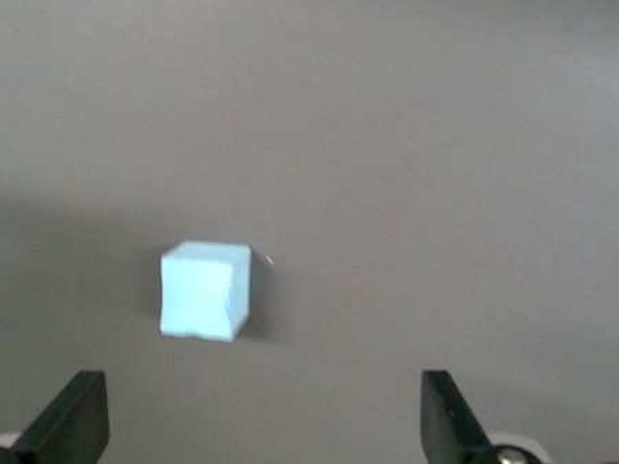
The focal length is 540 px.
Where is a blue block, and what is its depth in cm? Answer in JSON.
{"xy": [207, 274], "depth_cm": 42.4}
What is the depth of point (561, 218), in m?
0.432
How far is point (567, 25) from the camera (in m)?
0.411
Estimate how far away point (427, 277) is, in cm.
45.4
